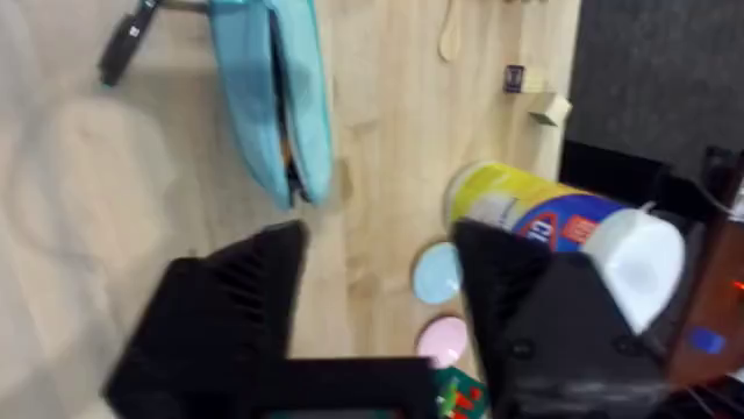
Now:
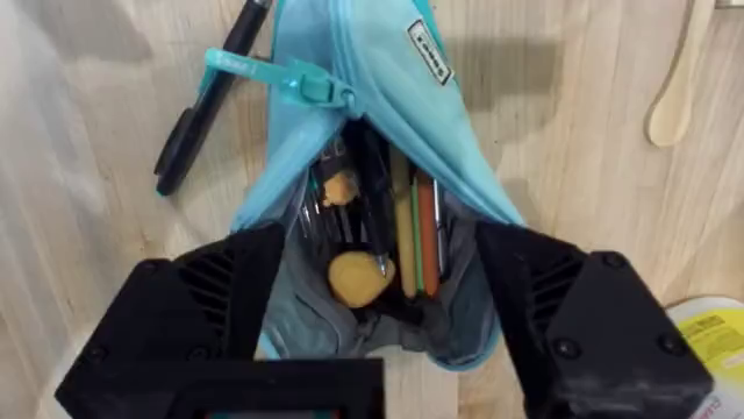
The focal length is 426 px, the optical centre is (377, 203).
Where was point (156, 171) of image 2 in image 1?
[100, 66]
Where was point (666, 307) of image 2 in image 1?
[462, 170]
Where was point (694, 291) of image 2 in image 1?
[476, 157]
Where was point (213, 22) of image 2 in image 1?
out of view
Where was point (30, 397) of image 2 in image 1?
out of view
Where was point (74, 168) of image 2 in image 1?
[11, 64]
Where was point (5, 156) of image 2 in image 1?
out of view
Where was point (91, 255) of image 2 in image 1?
[25, 148]
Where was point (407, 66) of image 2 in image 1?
out of view
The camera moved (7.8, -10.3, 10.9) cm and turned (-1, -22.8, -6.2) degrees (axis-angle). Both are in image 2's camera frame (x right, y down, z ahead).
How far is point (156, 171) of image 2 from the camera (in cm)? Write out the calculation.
Same point in image 1: (100, 66)
Lens distortion: small
Without the rotation = (100, 66) rotated by (1, 22.8, 6.2) degrees = (313, 61)
Shift in x = 313 - 156 = 157 px
Pixels from centre = 313 - 377 = -64 px
Depth = (focal length * move right - pixels from centre * move ahead) / shift = (426 * 7.8 - (-64) * 10.9) / 157 = (3322.8 - (-697.6)) / 157 = 4020.4 / 157 = 25.6 cm
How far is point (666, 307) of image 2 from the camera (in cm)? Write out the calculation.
Same point in image 1: (462, 170)
Lens distortion: small
Without the rotation = (462, 170) rotated by (1, 22.8, 6.2) degrees = (670, 177)
Shift in y = 177 - 307 = -130 px
Pixels from centre = 177 - 203 = -26 px
Depth = (focal length * move down - pixels from centre * move ahead) / shift = (426 * (-10.3) - (-26) * 10.9) / (-130) = (-4387.8 - (-283.4)) / (-130) = -4104.4 / (-130) = 31.6 cm
